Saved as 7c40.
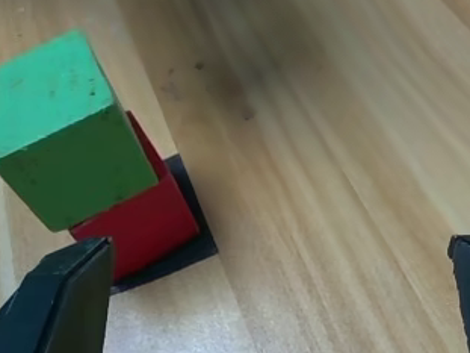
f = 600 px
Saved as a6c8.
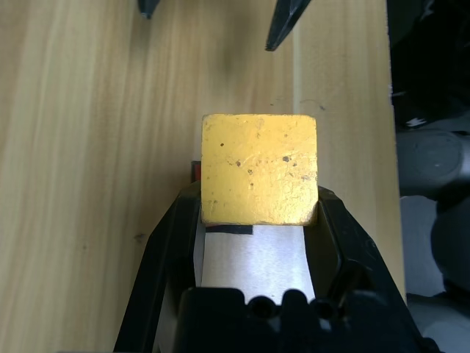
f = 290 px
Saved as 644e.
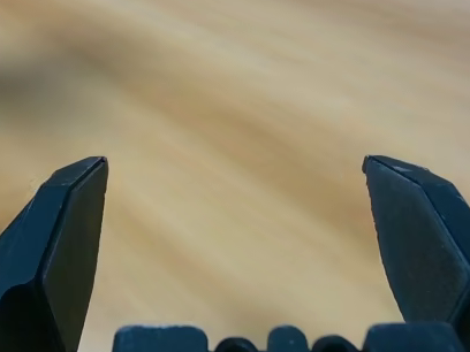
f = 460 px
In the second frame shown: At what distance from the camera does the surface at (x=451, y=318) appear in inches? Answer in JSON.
{"value_in": 13.9}
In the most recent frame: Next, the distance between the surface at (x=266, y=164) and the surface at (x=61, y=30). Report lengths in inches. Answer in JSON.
{"value_in": 10.1}
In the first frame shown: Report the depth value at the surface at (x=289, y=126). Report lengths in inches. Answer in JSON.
{"value_in": 10.3}
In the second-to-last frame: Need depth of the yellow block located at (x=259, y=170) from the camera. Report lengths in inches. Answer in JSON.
{"value_in": 4.1}
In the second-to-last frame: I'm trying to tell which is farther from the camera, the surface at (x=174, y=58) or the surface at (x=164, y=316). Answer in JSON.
{"value": "surface at (x=174, y=58)"}
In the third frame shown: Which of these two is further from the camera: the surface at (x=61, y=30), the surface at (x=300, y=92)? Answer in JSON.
{"value": "surface at (x=61, y=30)"}
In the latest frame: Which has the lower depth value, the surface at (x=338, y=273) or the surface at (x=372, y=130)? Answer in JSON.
{"value": "surface at (x=338, y=273)"}
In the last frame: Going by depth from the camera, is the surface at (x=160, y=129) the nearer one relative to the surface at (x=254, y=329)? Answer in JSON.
{"value": false}
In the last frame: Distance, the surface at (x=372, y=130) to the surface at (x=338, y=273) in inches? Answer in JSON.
{"value_in": 4.0}
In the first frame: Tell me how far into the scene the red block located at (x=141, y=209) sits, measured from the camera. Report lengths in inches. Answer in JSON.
{"value_in": 8.4}
